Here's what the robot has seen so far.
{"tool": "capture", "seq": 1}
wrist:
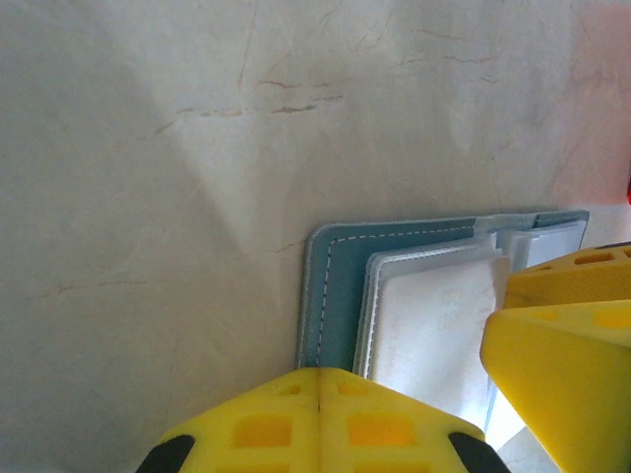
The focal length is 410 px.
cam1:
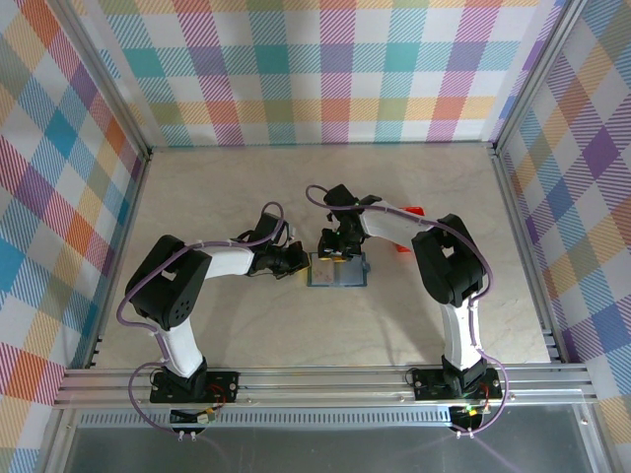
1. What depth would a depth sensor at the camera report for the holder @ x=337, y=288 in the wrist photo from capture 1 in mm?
Estimated at 90 mm.
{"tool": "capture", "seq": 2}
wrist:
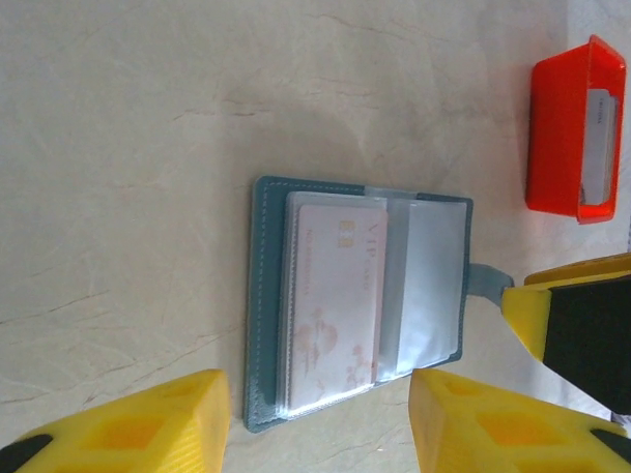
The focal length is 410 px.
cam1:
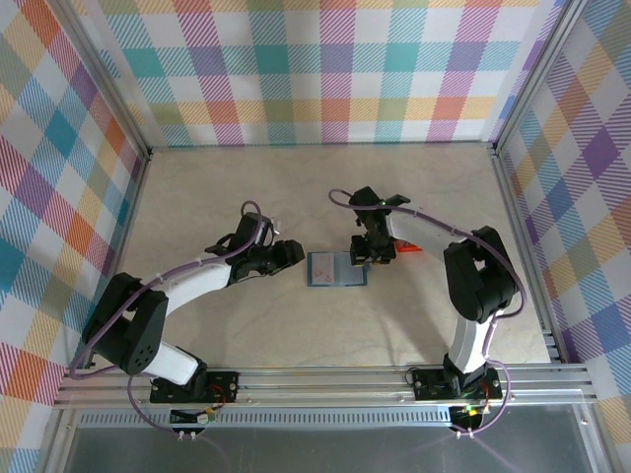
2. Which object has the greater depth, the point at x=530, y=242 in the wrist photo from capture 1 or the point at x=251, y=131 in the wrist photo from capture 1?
The point at x=530, y=242 in the wrist photo from capture 1 is deeper.
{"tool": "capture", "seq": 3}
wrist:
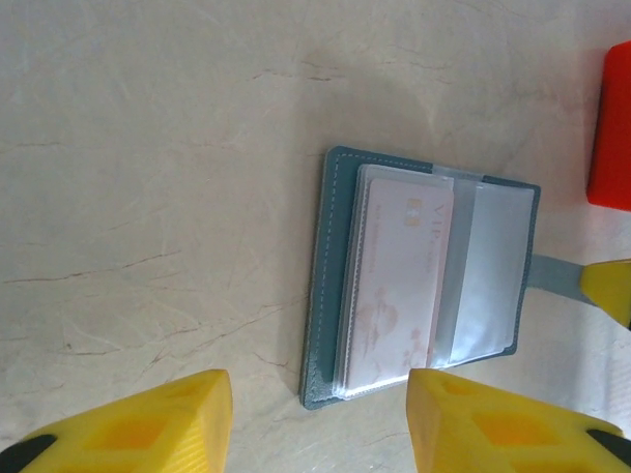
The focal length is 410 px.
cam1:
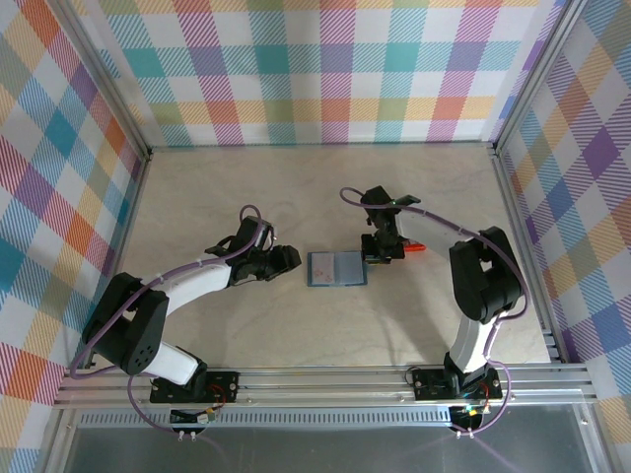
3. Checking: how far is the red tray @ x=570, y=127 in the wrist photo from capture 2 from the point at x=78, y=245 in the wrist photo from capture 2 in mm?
Roughly 312 mm.
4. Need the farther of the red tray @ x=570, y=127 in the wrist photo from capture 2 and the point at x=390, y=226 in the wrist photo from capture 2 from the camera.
That would be the red tray @ x=570, y=127 in the wrist photo from capture 2.
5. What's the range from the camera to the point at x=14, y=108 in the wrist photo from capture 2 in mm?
Approximately 109 mm.
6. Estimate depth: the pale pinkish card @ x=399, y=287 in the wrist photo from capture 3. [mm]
173 mm or so.
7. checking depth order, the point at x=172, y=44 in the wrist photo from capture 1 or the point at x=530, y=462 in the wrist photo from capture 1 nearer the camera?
The point at x=172, y=44 in the wrist photo from capture 1, it seems.
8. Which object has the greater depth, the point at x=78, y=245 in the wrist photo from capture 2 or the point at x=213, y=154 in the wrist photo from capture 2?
The point at x=213, y=154 in the wrist photo from capture 2 is the farther one.
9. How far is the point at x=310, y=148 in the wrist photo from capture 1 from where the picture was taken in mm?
83 mm.
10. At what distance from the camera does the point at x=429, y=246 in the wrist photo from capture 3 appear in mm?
Estimated at 181 mm.
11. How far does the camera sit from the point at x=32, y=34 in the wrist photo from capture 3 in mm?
Around 96 mm.
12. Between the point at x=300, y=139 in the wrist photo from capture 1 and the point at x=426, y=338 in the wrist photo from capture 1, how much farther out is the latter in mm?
Around 24 mm deeper.
